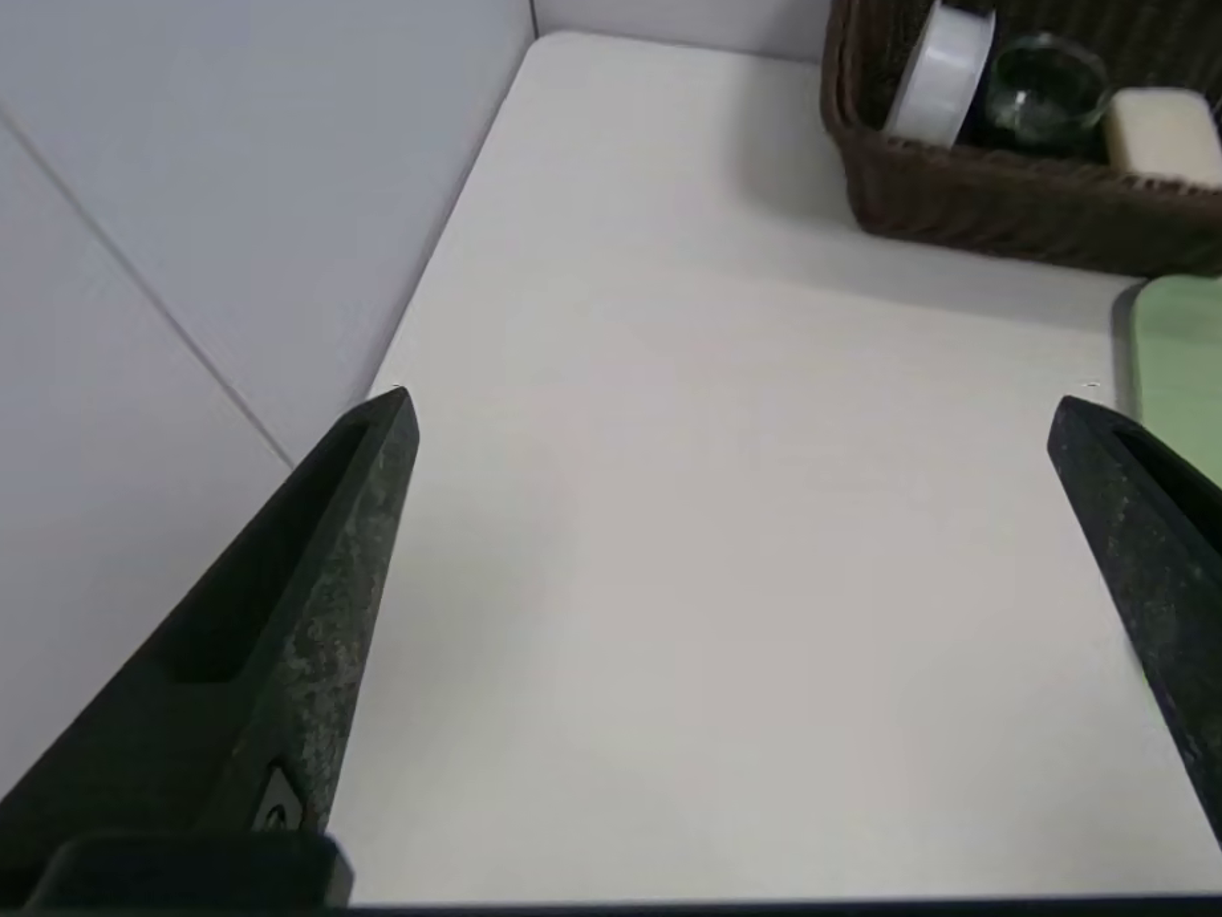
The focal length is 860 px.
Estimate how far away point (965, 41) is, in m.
0.467
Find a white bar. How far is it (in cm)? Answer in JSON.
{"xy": [1168, 136], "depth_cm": 52.9}
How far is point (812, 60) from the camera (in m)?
0.626
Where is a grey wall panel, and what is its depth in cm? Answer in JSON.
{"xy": [92, 227], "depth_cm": 28.2}
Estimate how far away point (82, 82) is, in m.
0.268
